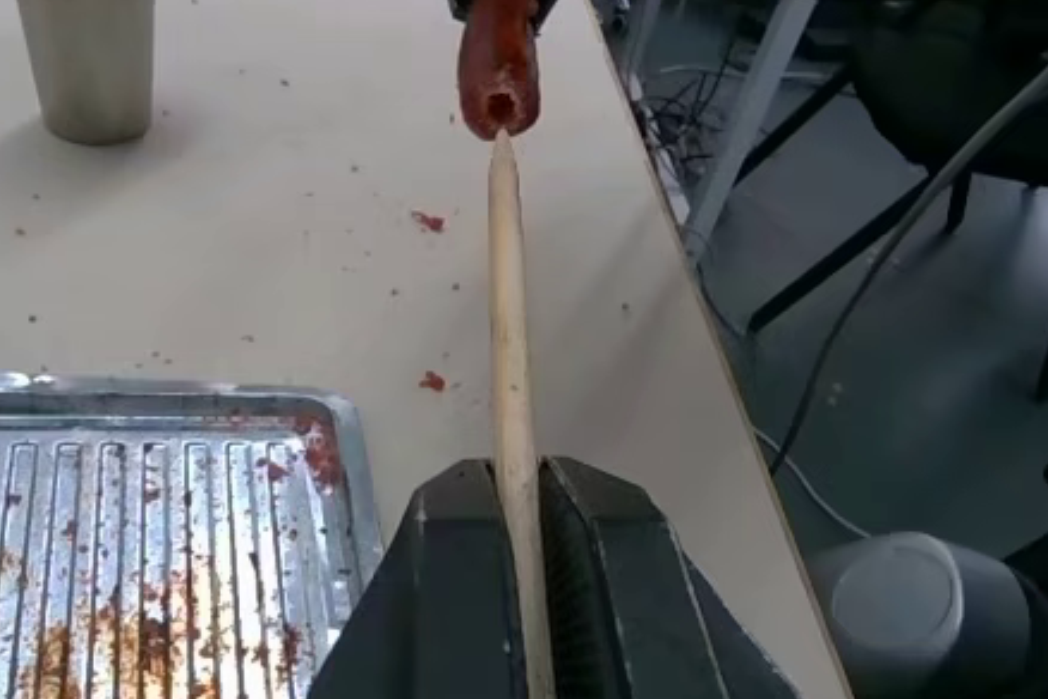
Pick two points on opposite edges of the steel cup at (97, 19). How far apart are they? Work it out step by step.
Real size ≈ 5.1 cm
Edge pixels: (20, 19), (154, 19)
Size in the image = 154 - 20 = 134 px
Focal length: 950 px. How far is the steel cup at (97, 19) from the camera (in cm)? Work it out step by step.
Depth = focal length * real size / size in the image = 950 * 5.1 / 134 = 36.2 cm
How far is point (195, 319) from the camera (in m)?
0.325
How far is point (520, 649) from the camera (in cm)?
6.7
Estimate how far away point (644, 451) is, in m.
0.312
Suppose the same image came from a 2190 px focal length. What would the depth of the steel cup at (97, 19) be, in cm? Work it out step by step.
Depth = focal length * real size / size in the image = 2190 * 5.1 / 134 = 83.4 cm
